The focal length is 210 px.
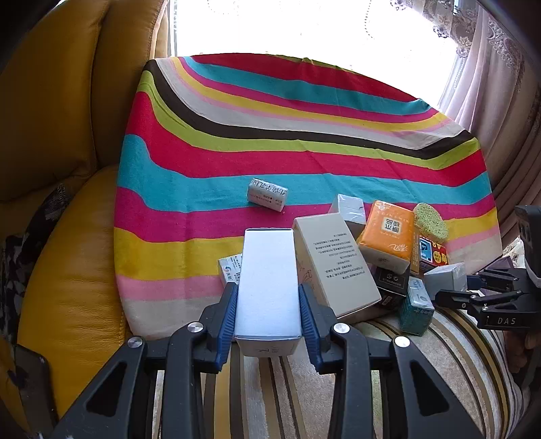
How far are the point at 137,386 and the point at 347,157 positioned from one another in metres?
0.41

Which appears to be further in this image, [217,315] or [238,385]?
[238,385]

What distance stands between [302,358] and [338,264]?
3.13 inches

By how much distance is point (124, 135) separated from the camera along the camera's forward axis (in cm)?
17.8

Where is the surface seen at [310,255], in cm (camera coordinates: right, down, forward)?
(3.5, 1.8, 16.4)

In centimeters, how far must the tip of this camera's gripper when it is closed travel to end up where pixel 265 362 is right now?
6.0

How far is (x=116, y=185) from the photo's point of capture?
0.17 m

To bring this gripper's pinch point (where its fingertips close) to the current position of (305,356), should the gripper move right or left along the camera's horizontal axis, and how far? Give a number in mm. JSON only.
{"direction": "right", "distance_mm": 30}

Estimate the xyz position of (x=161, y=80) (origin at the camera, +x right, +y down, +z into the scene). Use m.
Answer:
(-0.160, -0.233, 0.224)

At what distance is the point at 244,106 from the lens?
404 millimetres

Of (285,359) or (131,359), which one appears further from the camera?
(285,359)

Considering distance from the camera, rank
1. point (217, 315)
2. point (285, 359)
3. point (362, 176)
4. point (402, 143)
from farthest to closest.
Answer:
point (402, 143)
point (362, 176)
point (285, 359)
point (217, 315)

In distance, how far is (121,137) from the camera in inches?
9.41

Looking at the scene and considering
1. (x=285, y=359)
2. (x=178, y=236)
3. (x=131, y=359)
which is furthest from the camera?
(x=178, y=236)

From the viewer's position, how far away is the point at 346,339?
66mm

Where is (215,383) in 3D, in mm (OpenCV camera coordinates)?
(-35, 103, 113)

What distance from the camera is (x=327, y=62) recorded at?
0.44 metres

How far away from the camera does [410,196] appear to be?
0.31 metres

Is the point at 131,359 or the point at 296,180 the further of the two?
the point at 296,180

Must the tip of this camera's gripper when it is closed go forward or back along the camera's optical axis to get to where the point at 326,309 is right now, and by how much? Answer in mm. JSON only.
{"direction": "back", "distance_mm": 41}

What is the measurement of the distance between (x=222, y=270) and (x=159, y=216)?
108 millimetres

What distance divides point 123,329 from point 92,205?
17.0 cm

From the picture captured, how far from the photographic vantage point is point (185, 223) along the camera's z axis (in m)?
0.23

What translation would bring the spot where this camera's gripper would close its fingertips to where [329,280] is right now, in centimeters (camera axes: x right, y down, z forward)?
(4.8, 0.1, 2.1)

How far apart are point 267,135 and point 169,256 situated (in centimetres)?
28.2

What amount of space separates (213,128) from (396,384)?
1.311ft

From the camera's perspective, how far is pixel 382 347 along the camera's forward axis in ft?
0.21
